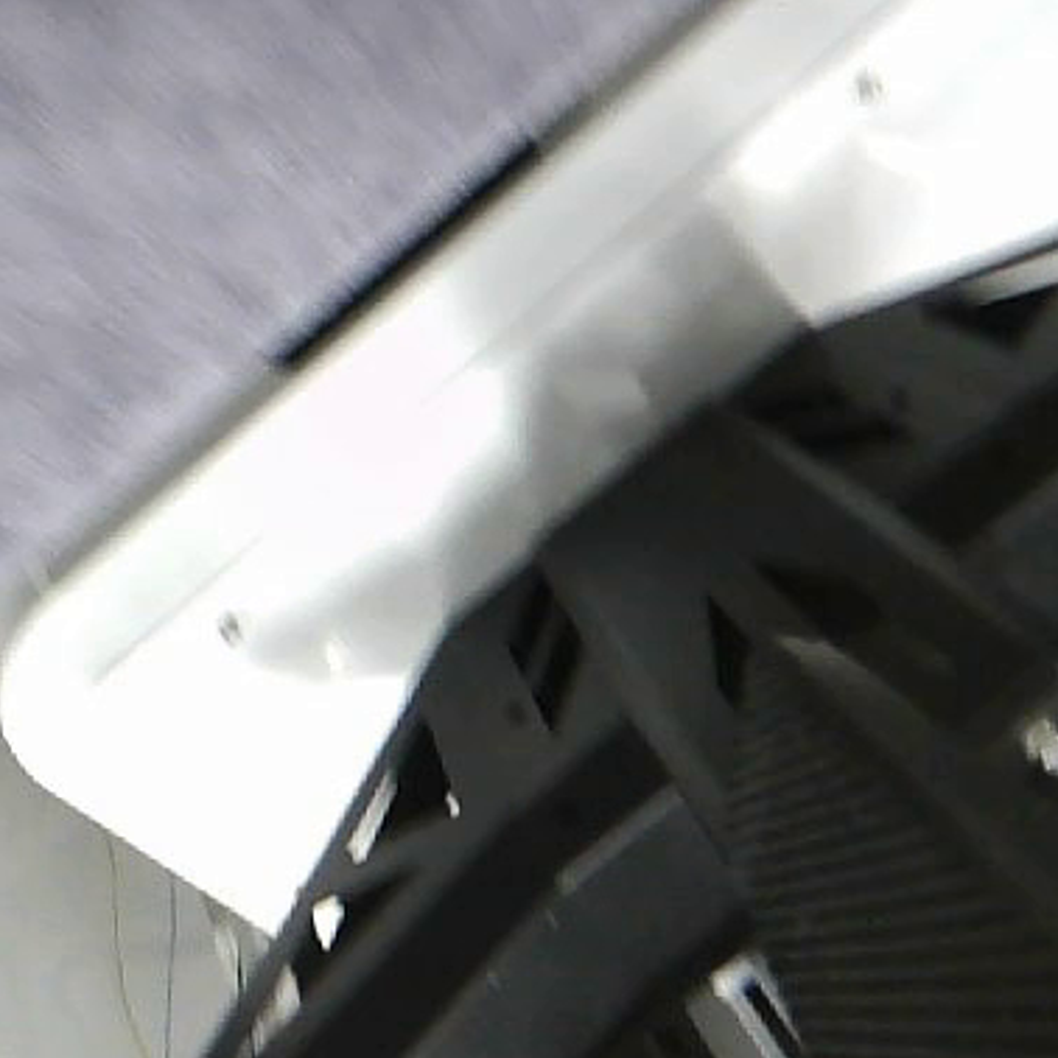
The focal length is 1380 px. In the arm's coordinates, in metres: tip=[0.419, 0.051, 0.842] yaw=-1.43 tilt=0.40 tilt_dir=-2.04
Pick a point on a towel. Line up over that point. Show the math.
Towel: at (20, 104)
Where the gripper would land: (107, 215)
Offset right in the image ≈ -0.010 m
Offset up in the image ≈ 0.019 m
Image right, in the arm's axes = (cos(yaw), sin(yaw)) = (cos(-1.43), sin(-1.43)) = (0.140, -0.990)
Image up, in the arm's axes = (-sin(yaw), cos(yaw)) = (0.990, 0.140)
Move = offset right × image right + offset up × image up = -0.010 × (0.140, -0.990) + 0.019 × (0.990, 0.140) = (0.017, 0.013) m
New position = tip + move = (0.419, 0.051) + (0.017, 0.013) = (0.436, 0.064) m
Length of the move = √(0.017² + 0.013²) = 0.021 m
Lined up before the move (within 0.02 m)? 0.021 ≥ 0.02, so no
